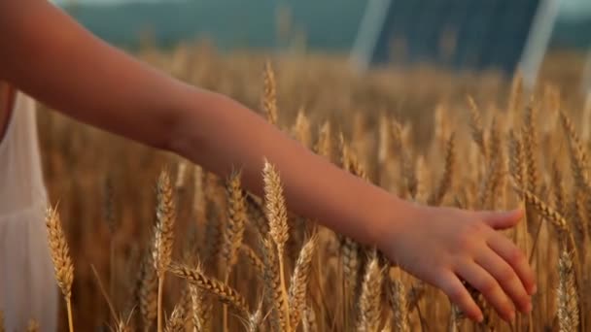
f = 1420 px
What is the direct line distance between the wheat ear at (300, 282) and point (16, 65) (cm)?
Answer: Around 39.6 cm, point to point.
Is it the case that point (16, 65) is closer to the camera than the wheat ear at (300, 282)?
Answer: No
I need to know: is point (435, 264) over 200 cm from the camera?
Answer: No
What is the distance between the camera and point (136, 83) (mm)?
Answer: Approximately 1416 mm.
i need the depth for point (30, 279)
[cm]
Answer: Somewhere near 169.7 cm.
